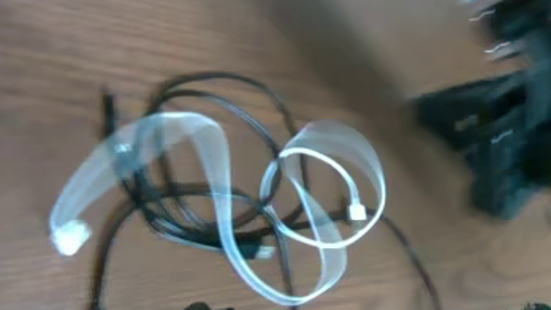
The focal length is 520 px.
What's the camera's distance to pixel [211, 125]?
45.2 cm.
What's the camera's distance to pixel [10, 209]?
35.0 cm.
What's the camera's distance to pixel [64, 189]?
37.1 cm.
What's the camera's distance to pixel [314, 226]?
48.8 cm.
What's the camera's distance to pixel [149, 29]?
44.5 cm.
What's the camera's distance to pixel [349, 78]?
57.9 cm.
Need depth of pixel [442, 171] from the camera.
63.6 cm.
